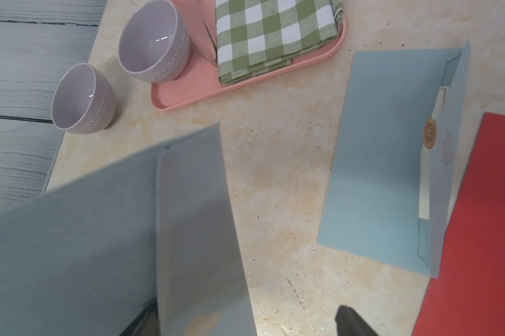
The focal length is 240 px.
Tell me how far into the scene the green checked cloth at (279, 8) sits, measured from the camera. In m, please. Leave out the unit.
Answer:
0.326
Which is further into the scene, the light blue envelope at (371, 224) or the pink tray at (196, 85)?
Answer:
pink tray
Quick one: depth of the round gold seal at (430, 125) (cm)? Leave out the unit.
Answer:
20.2
